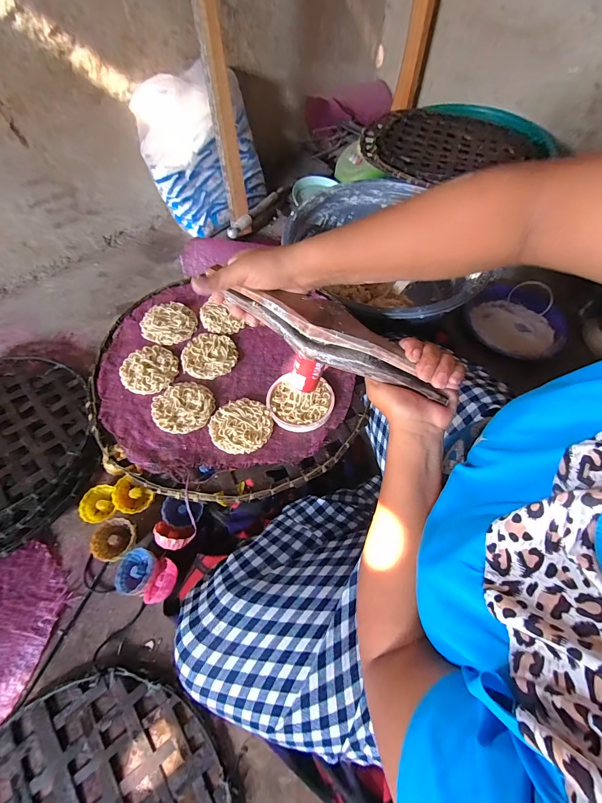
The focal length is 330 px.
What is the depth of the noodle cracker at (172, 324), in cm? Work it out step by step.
Edge pixels: (139, 324), (197, 324)
Actual size ≈ 8.9 cm
Size in the image = 197 - 139 = 58 px
Distance from the camera = focal length * actual size / size in the image = 330 * 8.9 / 58 = 50.6 cm
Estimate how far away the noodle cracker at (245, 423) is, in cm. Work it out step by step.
Edge pixels: (207, 425), (274, 425)
Actual size ≈ 8.4 cm
Size in the image = 274 - 207 = 67 px
Distance from the camera = focal length * actual size / size in the image = 330 * 8.4 / 67 = 41.4 cm
